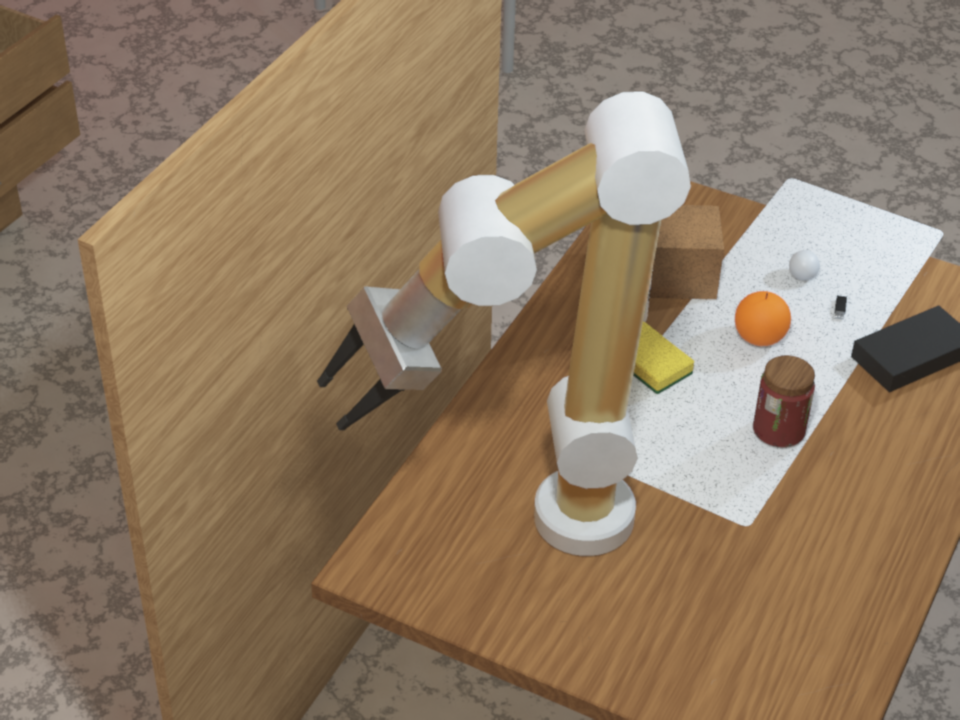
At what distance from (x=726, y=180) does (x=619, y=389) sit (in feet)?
6.758

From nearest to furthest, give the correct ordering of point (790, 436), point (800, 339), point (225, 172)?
point (225, 172), point (790, 436), point (800, 339)

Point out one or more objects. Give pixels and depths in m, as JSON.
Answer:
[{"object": "box", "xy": [910, 348], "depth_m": 2.317}, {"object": "plug", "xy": [840, 307], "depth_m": 2.409}]

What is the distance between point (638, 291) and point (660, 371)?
45.4cm

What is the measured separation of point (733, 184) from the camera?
390.3cm

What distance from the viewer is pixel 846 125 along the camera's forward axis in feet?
13.372

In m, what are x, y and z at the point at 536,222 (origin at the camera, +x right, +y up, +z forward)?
(0.056, 0.137, 1.754)

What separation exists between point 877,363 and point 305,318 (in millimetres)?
757

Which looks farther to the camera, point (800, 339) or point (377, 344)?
point (800, 339)

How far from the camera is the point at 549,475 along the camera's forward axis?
218.0 centimetres

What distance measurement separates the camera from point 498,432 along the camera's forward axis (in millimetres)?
2234

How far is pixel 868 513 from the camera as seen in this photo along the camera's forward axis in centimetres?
214.3

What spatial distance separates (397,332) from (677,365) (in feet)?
1.847

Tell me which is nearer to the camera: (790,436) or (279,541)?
(790,436)

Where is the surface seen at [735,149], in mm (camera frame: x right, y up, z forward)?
(580, 478, 3999)

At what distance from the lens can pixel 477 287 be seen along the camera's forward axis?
177.6 centimetres

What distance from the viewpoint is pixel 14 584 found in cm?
303.3

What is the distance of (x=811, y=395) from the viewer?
85.46 inches
